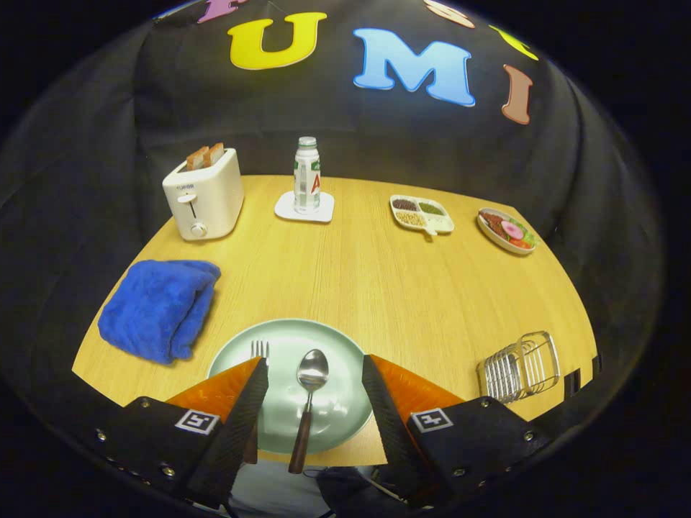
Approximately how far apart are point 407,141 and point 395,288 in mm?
517

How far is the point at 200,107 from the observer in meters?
0.445

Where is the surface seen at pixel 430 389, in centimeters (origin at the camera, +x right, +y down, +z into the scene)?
(4.5, 7.4, 9.3)

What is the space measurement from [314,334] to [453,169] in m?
0.721

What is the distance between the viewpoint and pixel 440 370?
273 millimetres

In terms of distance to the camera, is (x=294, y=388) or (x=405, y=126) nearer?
(x=294, y=388)

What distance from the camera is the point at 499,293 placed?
393 mm

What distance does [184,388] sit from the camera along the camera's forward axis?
0.198m

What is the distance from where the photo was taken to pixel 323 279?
38.5 cm

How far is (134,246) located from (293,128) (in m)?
0.693

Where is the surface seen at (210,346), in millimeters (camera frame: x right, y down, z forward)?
(-182, 139, 257)

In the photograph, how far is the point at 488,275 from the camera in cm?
43.5

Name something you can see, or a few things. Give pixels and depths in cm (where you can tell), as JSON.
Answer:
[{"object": "pale green plate", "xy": [349, 410], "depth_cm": 21.8}, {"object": "fork", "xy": [259, 350], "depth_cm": 26.0}, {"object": "brown-handled spoon", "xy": [307, 403], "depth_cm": 22.1}, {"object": "wire cutlery holder", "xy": [520, 365]}]

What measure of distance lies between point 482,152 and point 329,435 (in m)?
0.892

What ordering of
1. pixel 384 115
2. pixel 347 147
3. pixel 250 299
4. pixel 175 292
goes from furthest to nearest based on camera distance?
pixel 347 147
pixel 384 115
pixel 250 299
pixel 175 292

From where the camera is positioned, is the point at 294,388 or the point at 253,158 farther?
the point at 253,158

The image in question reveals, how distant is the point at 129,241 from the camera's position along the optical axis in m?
0.524

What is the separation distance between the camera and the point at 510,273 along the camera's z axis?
1.454 feet
